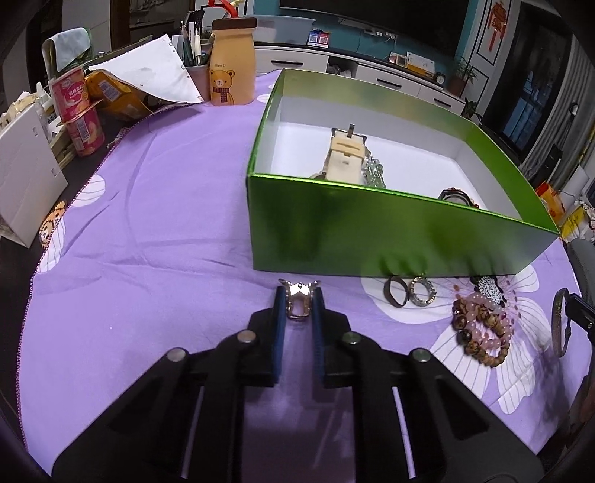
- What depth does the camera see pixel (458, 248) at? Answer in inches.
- Roughly 4.6 in.
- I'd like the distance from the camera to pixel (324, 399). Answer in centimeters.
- Roughly 9.7 cm.
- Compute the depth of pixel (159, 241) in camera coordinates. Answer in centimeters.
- Roughly 13.9 cm.
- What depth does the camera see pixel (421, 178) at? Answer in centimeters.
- Roughly 22.8 cm.
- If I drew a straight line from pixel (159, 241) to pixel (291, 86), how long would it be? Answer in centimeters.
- Roughly 21.1 cm.
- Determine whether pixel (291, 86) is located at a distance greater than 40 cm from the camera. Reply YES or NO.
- NO.
